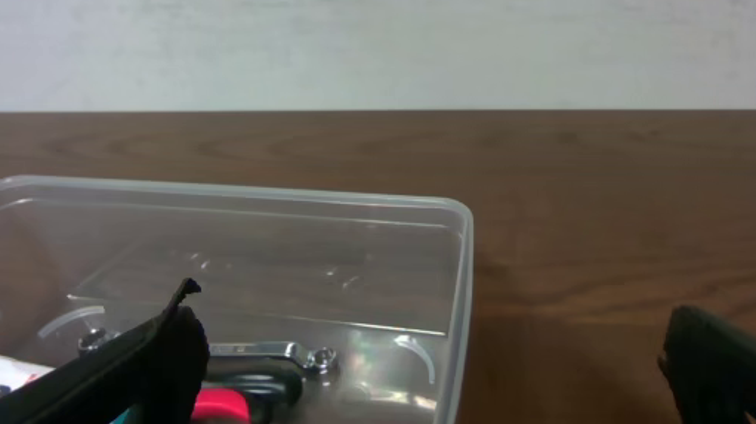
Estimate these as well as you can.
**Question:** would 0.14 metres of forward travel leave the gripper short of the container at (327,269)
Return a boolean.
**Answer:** True

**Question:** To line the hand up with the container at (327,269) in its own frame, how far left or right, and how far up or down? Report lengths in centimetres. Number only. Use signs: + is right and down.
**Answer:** -6.6, 11.2

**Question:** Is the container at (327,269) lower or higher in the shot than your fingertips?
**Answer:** Higher

